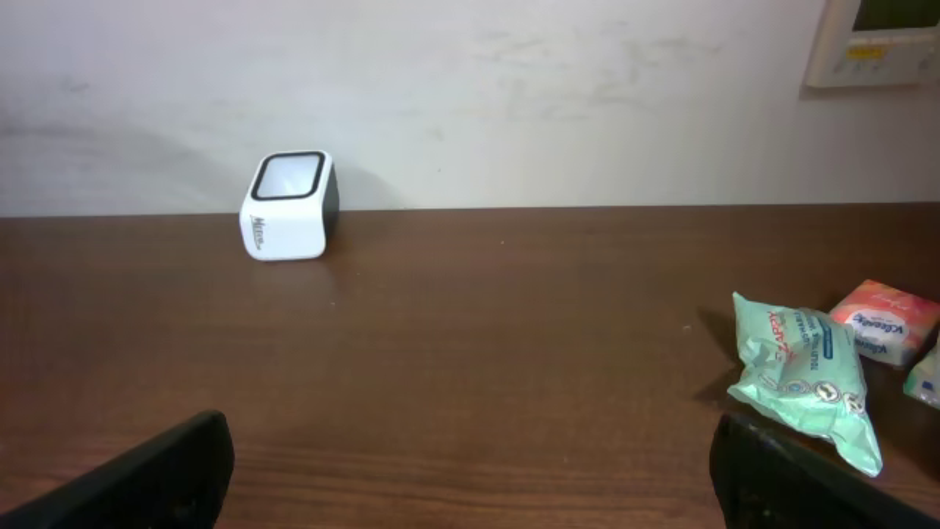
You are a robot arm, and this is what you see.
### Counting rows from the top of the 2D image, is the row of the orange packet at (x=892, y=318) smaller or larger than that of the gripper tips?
smaller

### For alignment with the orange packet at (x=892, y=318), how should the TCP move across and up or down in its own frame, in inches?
12.3 inches right; 4.3 inches down

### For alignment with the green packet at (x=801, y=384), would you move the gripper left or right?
right

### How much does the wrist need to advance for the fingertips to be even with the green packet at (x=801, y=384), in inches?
about 6.3 inches

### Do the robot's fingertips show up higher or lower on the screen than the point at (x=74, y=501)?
higher

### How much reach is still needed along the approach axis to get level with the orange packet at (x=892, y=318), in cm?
about 23.0 centimetres

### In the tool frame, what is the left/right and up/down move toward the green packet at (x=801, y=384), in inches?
8.0 inches right; 4.5 inches down

